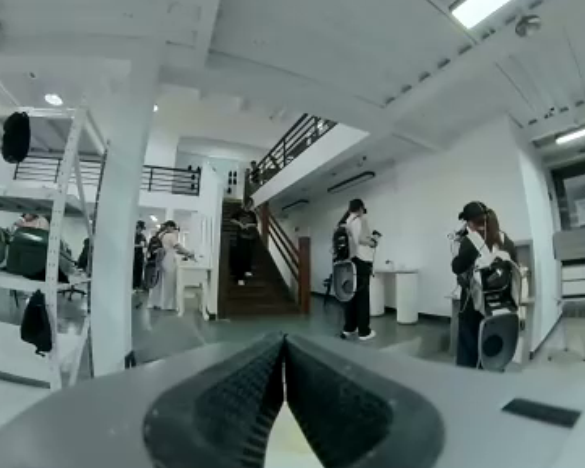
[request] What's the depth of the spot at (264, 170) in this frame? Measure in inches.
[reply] 208.0 inches
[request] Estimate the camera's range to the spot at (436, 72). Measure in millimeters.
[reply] 1882 millimeters
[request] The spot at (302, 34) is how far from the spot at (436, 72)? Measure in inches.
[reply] 53.2 inches
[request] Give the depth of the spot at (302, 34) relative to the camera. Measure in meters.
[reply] 1.576 meters
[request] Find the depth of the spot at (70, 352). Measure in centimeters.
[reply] 101.5 centimeters
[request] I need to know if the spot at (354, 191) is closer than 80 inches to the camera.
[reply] no
